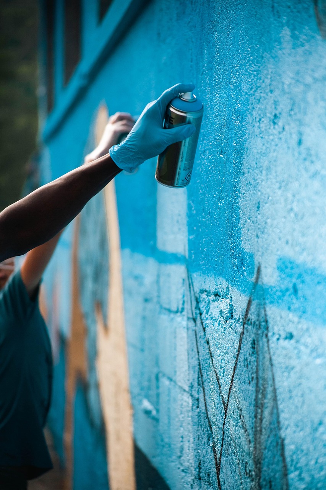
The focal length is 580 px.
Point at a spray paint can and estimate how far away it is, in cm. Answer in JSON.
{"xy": [180, 150], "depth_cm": 108.4}
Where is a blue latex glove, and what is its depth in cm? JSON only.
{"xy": [151, 132], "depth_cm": 106.3}
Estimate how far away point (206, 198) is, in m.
1.192
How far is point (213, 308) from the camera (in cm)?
115.3
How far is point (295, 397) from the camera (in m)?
0.916
